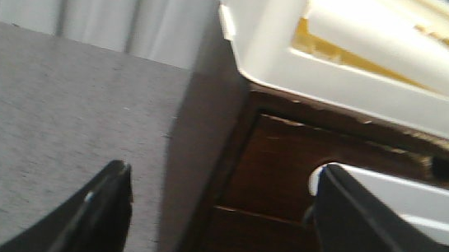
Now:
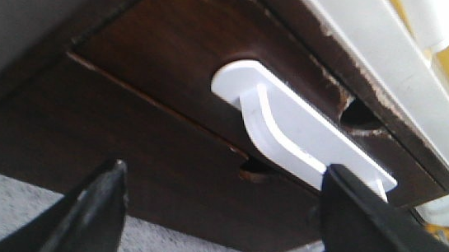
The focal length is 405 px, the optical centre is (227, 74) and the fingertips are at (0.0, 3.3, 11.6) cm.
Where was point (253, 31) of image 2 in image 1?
[316, 143]
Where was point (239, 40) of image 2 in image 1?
[312, 154]
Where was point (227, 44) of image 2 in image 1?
[307, 160]
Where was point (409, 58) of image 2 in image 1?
out of view
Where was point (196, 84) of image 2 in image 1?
[300, 194]
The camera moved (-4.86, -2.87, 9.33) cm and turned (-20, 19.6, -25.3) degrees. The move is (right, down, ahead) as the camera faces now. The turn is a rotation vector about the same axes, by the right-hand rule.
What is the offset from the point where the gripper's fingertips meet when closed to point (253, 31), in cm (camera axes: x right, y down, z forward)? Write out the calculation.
In image 1: (316, 143)
Lens distortion: small
Corrected for the turn = (316, 143) rotated by (20, -19.6, 25.3) degrees = (172, 4)
Disparity in x = 172 - 253 = -81 px
Pixels from centre = 172 - 227 = -55 px
Depth = (focal length * move right - pixels from centre * move ahead) / disparity = (405 * (-4.86) - (-55) * 9.33) / (-81) = (-1968.3 - (-513.15)) / (-81) = -1455.15 / (-81) = 18.0 cm
Right of the camera = (x - centre x) * depth / focal length = (253 - 227) * 18.0 / 405 = 1.2 cm
Down from the camera = (y - centre y) * depth / focal length = (31 - 74) * 18.0 / 405 = -1.9 cm
Offset = (right, down, depth) - fingertips = (1.2, -1.9, 18.0) - (0.0, 3.3, 11.6) = (1.2, -5.2, 6.4) cm
Between the fingers? no
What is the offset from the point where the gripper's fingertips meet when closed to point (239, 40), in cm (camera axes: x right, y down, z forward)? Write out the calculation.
In image 1: (312, 154)
Lens distortion: small
Corrected for the turn = (312, 154) rotated by (20, -19.6, 25.3) degrees = (164, 12)
Disparity in x = 164 - 239 = -75 px
Pixels from centre = 164 - 227 = -63 px
Depth = (focal length * move right - pixels from centre * move ahead) / disparity = (405 * (-4.86) - (-63) * 9.33) / (-75) = (-1968.3 - (-587.79)) / (-75) = -1380.51 / (-75) = 18.4 cm
Right of the camera = (x - centre x) * depth / focal length = (239 - 227) * 18.4 / 405 = 0.5 cm
Down from the camera = (y - centre y) * depth / focal length = (40 - 74) * 18.4 / 405 = -1.5 cm
Offset = (right, down, depth) - fingertips = (0.5, -1.5, 18.4) - (0.0, 3.3, 11.6) = (0.5, -4.8, 6.8) cm
Between the fingers? no
